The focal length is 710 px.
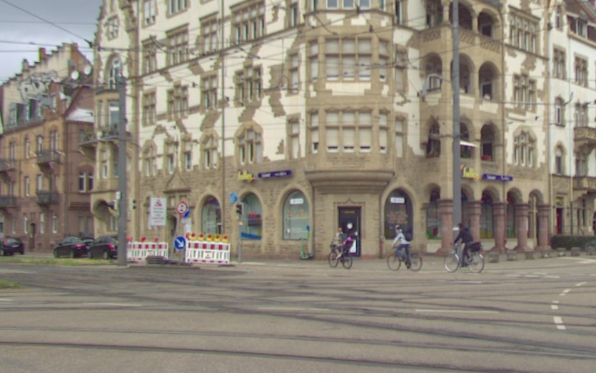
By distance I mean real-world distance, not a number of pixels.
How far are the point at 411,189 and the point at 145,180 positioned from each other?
71.8ft

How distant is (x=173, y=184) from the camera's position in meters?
49.5

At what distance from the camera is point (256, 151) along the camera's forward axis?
141 feet

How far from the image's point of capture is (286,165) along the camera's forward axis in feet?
132

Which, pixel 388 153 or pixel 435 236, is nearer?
pixel 388 153

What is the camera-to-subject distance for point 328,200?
123 feet

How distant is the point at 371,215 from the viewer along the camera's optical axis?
37.3 m

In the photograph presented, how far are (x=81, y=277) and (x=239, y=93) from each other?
19.0 m

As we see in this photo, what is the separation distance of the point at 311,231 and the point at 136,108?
21.2 metres

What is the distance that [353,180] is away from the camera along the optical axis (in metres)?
36.4

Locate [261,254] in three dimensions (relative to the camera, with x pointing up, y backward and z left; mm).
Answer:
(-3819, -41762, 2035)

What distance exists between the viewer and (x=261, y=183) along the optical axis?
138 feet

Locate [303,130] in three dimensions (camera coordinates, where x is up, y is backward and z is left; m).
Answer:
(2.96, -39.26, -0.38)

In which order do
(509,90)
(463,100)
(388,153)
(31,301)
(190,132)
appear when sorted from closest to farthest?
(31,301) < (388,153) < (463,100) < (509,90) < (190,132)

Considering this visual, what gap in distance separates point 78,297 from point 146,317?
5935 mm

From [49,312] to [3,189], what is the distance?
6394 centimetres

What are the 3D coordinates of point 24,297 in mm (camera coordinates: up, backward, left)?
(-2732, -18772, 6759)

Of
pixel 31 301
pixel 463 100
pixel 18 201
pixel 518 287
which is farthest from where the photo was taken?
pixel 18 201

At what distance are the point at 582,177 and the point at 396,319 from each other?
45453 mm

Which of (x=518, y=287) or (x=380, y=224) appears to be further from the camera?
(x=380, y=224)

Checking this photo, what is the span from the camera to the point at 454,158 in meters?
39.5

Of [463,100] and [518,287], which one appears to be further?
[463,100]

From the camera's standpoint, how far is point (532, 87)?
4458cm
